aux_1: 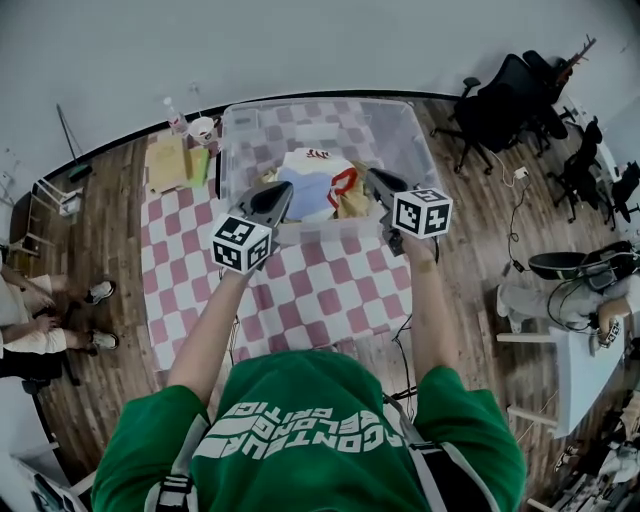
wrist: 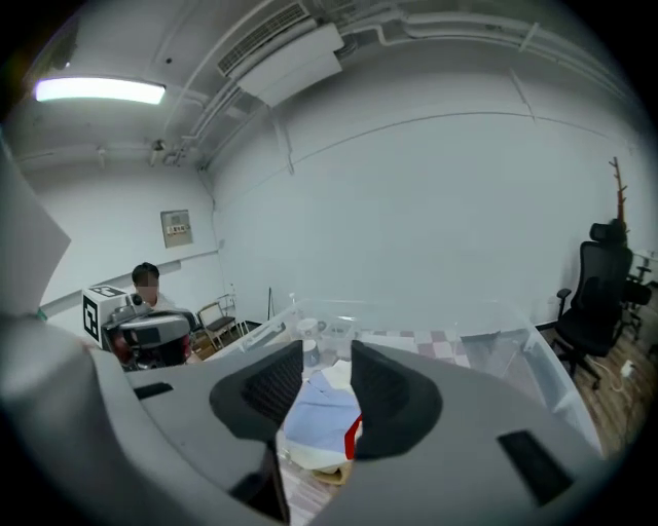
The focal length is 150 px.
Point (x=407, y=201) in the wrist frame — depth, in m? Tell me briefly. About 1.17 meters.
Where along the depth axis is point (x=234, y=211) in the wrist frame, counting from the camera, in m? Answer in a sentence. That's 2.07 meters.
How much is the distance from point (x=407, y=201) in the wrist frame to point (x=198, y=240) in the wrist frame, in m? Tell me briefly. ~2.92 meters
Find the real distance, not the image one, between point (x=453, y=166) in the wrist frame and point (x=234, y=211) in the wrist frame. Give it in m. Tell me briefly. Best guess: 2.70 meters.
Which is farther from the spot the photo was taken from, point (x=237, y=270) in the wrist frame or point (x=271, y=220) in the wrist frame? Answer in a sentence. Point (x=237, y=270) in the wrist frame lies farther out.
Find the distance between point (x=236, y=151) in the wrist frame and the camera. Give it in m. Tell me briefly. 1.78 meters, roughly.
